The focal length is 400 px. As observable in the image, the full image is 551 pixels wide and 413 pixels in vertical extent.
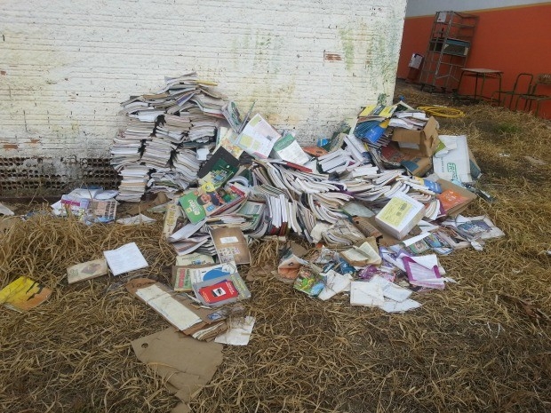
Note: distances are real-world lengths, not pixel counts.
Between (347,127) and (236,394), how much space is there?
3324 mm

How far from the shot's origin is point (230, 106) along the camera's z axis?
13.4 feet

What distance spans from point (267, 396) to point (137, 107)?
118 inches

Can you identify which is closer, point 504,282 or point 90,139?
point 504,282

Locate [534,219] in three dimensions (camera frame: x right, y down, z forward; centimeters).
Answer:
(249, 13, 386)

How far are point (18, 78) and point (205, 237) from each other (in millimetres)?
2526

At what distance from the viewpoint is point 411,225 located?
3.50 m

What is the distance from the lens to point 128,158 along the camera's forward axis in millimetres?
4039

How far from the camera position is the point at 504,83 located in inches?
324

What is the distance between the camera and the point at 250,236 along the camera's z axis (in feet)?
11.0

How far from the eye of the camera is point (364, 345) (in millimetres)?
2459

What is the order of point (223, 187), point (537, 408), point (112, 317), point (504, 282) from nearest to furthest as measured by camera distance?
point (537, 408) < point (112, 317) < point (504, 282) < point (223, 187)

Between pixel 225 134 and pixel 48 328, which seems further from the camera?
pixel 225 134

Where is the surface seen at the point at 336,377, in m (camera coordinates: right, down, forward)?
(0.34, 0.95, 2.23)

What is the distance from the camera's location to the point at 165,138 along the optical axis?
4043mm

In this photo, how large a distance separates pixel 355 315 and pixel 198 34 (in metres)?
3.14

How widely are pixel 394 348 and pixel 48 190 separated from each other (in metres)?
3.77

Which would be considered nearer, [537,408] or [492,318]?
[537,408]

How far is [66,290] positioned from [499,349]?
287 centimetres

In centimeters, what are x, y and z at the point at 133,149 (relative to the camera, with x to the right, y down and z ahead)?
(-142, -57, 403)

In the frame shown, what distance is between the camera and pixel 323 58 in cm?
440

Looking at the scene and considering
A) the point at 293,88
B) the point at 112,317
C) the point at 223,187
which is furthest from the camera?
the point at 293,88

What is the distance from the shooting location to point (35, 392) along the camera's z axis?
2.07 meters
